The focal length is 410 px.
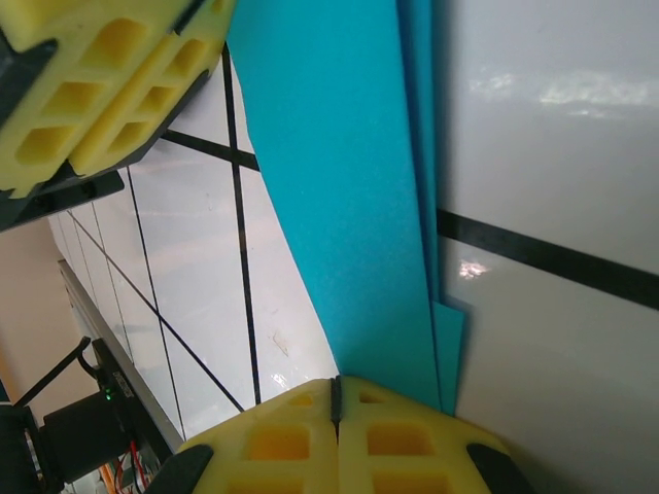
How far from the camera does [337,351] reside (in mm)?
91

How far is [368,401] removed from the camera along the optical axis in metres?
0.08

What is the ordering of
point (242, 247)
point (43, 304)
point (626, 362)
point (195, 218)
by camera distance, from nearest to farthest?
point (626, 362) → point (242, 247) → point (195, 218) → point (43, 304)

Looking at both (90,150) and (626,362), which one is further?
(90,150)

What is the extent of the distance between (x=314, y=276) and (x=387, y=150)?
3.5 centimetres

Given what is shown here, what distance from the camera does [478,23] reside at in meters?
0.05

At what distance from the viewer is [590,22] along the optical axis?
0.136 feet

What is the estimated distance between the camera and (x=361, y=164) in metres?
0.07

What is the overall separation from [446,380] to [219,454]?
39 millimetres

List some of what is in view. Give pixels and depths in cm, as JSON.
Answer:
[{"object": "teal layers", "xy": [350, 206], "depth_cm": 7.3}]

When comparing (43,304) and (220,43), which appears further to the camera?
(43,304)

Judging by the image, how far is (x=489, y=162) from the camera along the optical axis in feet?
0.18

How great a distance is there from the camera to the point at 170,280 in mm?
181

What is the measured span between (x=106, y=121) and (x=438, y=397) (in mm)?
83

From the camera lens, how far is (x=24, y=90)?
5.5 centimetres

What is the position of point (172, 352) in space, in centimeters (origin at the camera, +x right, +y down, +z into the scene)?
(-8.4, 5.4, 21.8)

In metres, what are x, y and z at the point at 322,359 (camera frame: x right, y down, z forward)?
(-0.002, 0.027, 0.101)

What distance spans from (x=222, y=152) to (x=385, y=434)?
0.08 meters
